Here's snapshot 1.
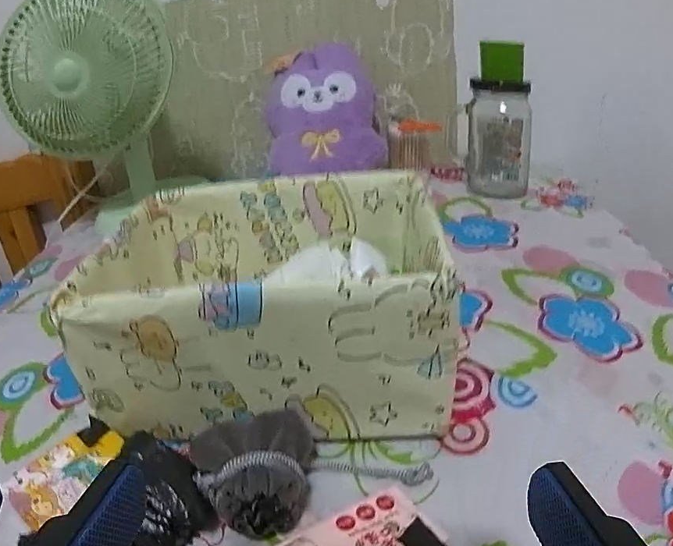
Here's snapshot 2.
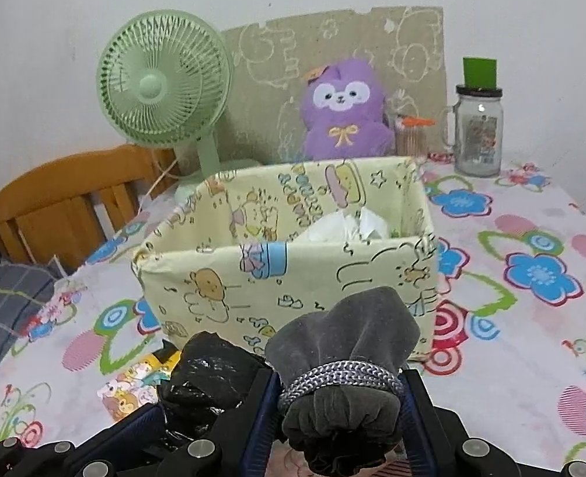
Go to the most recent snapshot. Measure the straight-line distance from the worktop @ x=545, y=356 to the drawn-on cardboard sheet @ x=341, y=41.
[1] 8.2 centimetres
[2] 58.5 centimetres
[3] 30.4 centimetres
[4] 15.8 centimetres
2
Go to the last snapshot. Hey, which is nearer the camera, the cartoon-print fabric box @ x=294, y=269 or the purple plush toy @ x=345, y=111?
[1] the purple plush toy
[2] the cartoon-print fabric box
2
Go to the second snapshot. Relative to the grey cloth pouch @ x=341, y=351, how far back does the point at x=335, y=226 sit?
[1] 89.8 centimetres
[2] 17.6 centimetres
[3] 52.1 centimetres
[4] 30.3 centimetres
2
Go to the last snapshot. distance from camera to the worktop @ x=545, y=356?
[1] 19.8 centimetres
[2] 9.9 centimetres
1
